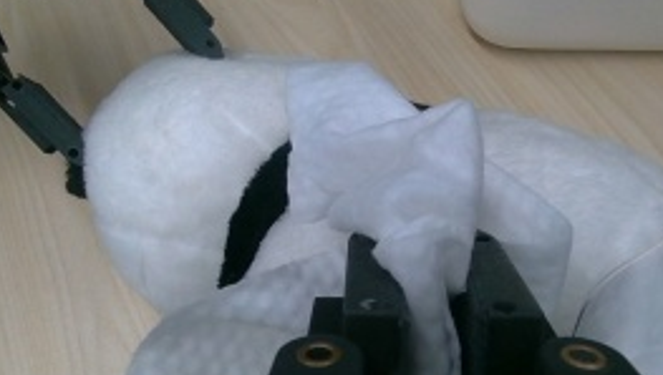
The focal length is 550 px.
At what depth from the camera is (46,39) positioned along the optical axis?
36.3cm

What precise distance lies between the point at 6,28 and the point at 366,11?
0.759 ft

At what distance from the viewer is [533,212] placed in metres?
0.11

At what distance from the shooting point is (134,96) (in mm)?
179

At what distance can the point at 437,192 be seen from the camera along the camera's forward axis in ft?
0.30

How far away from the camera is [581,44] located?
32.2 centimetres

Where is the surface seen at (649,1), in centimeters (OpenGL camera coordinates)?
(17.2, 10.1, -29.2)

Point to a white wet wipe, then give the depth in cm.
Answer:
(397, 177), 9.9 cm

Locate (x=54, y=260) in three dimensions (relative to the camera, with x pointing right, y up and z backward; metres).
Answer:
(-0.137, -0.037, -0.277)

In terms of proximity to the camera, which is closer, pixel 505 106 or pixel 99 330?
pixel 99 330

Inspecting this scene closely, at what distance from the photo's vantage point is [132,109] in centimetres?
17.6

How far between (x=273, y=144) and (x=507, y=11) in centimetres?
20.8

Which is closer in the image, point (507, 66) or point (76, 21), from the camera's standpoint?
point (507, 66)

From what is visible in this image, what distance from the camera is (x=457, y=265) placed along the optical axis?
8.7cm

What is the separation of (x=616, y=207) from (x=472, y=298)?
0.06 metres

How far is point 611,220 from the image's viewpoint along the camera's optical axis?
11.4 cm

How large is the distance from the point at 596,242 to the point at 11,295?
26.3 cm

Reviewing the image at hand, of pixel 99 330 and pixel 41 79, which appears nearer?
pixel 99 330
